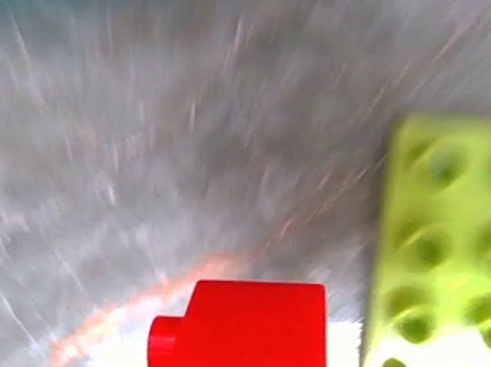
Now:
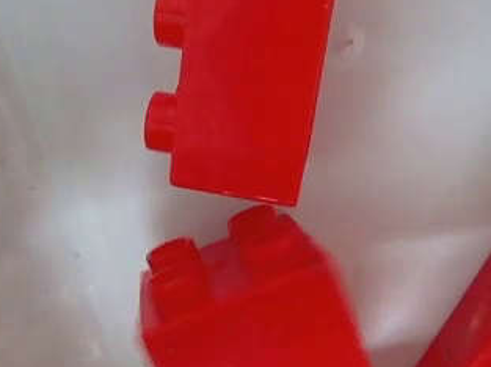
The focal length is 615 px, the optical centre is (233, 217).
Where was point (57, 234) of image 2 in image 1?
out of view
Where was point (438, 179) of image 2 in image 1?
out of view
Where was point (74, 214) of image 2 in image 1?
out of view
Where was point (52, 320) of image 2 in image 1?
out of view
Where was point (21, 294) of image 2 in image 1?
out of view
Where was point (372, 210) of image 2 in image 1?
out of view
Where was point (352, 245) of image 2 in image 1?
out of view
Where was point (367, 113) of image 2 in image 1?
out of view
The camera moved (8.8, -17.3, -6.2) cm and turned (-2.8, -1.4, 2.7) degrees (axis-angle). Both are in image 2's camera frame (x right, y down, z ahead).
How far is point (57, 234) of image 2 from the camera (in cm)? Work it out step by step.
Match in image 1: out of view, so can't triangulate
Estimated depth: about 12.9 cm
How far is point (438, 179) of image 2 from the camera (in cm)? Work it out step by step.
Match in image 1: out of view, so can't triangulate
Estimated depth: about 11.6 cm
